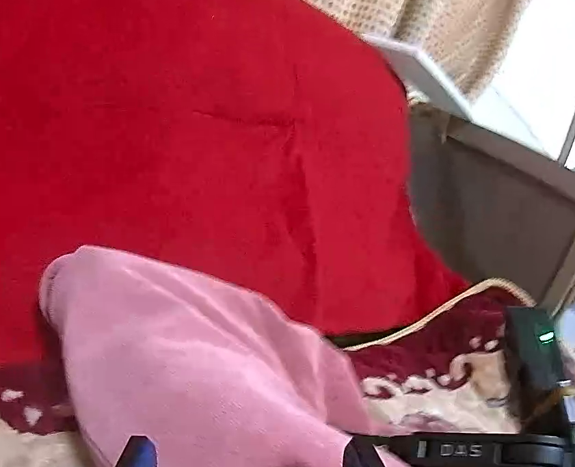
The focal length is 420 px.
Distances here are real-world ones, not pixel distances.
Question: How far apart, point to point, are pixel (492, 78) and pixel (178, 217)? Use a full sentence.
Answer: Pixel (178, 217) lies at a distance from pixel (492, 78) of about 1.228 meters.

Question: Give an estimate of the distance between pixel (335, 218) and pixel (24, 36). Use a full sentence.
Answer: As the crow flies, pixel (335, 218) to pixel (24, 36) is 0.418 meters.

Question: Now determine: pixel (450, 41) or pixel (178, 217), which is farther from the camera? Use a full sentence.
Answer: Between pixel (450, 41) and pixel (178, 217), the one lying at greater depth is pixel (450, 41).

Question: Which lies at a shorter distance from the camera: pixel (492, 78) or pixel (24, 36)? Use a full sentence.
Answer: Of pixel (492, 78) and pixel (24, 36), the lower depth value goes to pixel (24, 36).

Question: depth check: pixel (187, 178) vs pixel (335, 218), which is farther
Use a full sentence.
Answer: Between pixel (187, 178) and pixel (335, 218), the object deeper in the scene is pixel (335, 218).

